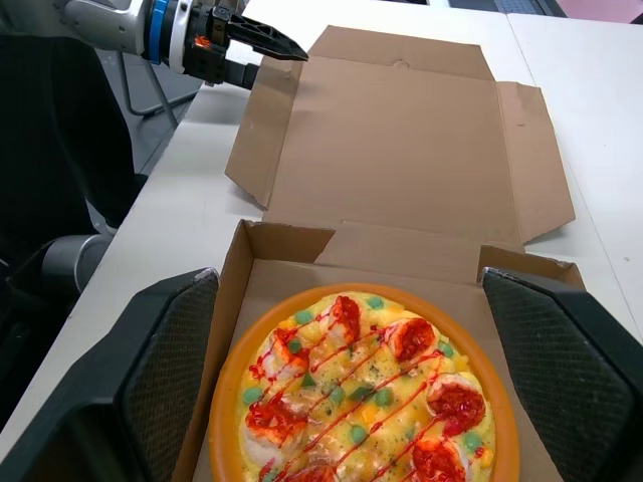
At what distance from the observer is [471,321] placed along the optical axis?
0.274 meters

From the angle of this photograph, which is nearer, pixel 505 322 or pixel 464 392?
pixel 505 322

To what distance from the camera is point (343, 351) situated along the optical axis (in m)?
0.241

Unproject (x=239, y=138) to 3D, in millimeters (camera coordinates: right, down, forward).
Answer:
(-76, -96, 361)

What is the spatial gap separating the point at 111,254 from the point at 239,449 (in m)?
0.193

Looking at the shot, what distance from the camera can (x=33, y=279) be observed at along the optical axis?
1.021ft

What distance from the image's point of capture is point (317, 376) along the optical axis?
23.1cm

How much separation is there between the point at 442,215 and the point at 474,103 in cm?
17.7

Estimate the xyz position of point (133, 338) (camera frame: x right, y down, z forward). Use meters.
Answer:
(-0.031, 0.016, 0.063)

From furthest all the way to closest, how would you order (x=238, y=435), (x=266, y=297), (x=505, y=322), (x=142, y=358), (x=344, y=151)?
1. (x=344, y=151)
2. (x=266, y=297)
3. (x=238, y=435)
4. (x=505, y=322)
5. (x=142, y=358)

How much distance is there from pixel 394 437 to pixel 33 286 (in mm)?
295

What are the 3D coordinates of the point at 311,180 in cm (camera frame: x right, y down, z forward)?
(-0.9, -5.6, 35.2)

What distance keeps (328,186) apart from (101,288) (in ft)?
0.652

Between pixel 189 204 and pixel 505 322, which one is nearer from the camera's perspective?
pixel 505 322

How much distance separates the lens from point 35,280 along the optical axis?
310 millimetres

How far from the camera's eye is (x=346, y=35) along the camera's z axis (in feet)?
1.685

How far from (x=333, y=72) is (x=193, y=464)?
16.20 inches

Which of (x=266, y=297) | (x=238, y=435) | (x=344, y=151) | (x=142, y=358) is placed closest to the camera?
(x=142, y=358)

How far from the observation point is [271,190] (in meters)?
0.342

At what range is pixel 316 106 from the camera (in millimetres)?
415

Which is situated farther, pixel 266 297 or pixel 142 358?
pixel 266 297

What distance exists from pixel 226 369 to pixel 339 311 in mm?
77

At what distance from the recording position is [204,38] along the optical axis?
0.356m
